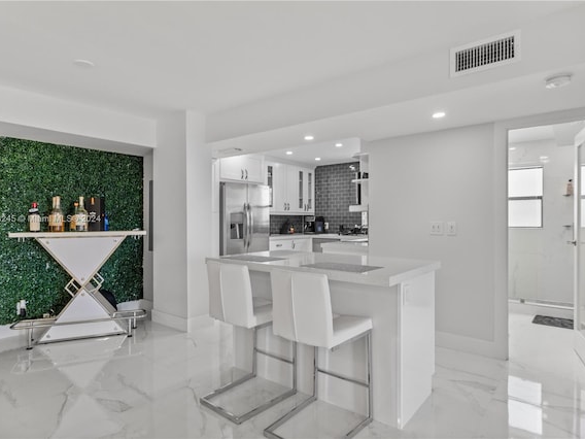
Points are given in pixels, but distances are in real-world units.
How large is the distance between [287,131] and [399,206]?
55.9 inches

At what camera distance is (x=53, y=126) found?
3686 mm

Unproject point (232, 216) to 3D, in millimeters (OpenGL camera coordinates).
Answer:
(-890, 38, -5539)

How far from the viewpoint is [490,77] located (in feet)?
7.72

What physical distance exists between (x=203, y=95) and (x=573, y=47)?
114 inches

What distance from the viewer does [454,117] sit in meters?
3.16

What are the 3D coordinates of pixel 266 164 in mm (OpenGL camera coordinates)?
(-461, 972, -6591)

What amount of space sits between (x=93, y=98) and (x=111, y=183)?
1.34 metres

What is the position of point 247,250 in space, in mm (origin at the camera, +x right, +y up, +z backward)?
(-687, -482, -5747)

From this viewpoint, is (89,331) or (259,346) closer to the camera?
(259,346)

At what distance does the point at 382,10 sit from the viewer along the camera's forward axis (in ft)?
7.03

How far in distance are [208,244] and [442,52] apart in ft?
10.2

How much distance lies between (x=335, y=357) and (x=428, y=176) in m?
2.12

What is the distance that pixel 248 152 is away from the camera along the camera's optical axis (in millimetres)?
4737

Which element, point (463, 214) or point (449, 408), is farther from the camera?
point (463, 214)

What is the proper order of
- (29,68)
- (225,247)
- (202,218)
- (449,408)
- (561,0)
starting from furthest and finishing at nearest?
(225,247)
(202,218)
(29,68)
(449,408)
(561,0)

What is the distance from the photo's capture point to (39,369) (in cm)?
318

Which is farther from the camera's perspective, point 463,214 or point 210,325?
point 210,325

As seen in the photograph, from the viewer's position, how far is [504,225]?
3266 mm

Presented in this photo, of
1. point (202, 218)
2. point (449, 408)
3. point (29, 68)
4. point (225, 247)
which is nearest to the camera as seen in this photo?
point (449, 408)

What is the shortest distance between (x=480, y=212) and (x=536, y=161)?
2.54 meters

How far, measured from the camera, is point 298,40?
250 centimetres

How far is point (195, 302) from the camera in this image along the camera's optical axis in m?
4.28
